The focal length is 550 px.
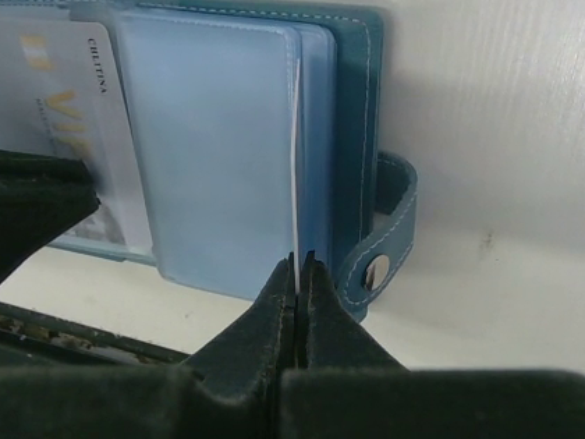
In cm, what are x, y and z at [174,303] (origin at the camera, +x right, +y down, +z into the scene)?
(-4.8, 3.5, 23.1)

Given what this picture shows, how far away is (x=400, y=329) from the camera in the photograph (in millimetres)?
197

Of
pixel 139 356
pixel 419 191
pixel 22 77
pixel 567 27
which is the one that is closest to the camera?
pixel 567 27

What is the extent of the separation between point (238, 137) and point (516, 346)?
116mm

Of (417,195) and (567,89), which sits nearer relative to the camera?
(567,89)

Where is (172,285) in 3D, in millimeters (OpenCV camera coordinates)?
(-49, 26, 226)

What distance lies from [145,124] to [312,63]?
0.064 meters

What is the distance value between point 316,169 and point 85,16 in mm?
85

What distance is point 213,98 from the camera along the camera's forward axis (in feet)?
0.523

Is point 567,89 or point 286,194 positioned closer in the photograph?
point 567,89

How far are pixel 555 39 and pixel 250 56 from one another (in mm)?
79

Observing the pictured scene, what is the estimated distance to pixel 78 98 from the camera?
0.185 m

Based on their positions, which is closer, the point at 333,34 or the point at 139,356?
the point at 333,34

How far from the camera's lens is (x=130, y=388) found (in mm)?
35

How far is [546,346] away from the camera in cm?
17.8

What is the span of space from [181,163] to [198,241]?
1.21 inches

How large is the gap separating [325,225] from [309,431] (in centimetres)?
13.6

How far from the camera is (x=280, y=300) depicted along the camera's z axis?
0.114 meters

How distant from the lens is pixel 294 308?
0.110 meters

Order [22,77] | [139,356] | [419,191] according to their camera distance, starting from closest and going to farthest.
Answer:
[419,191] → [22,77] → [139,356]

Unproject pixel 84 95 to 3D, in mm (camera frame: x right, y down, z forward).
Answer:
(-69, -41, 184)

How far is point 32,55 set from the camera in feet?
0.591

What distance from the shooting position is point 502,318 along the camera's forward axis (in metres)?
0.179
